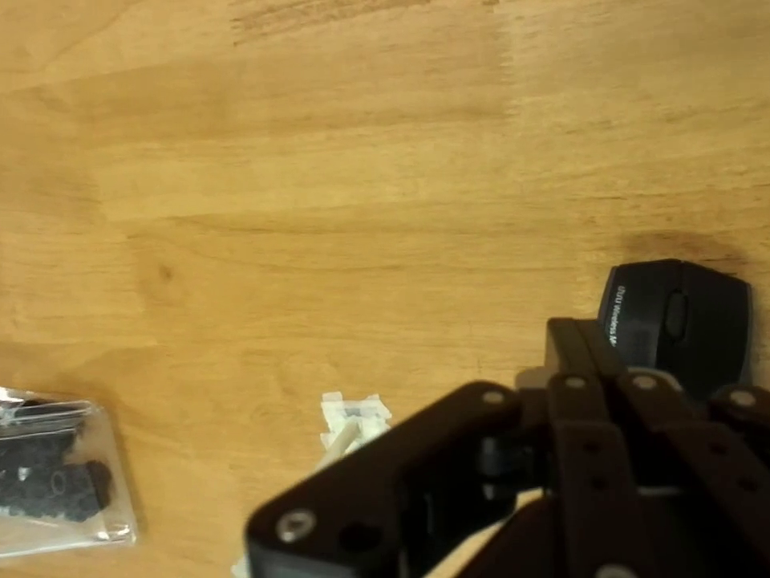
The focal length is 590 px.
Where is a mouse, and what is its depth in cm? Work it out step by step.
Position in the image: (711, 329)
Edge pixels: (601, 303), (753, 349)
Size in pixels = √((753 − 601)² + (349 − 303)²) = 159 px
Real size ≈ 6.1 cm
Depth = focal length × real size / size in pixels = 590 × 6.1 / 159 = 22.6 cm
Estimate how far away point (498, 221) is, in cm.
26.8
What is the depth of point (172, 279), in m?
0.342
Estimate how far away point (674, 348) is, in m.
0.224
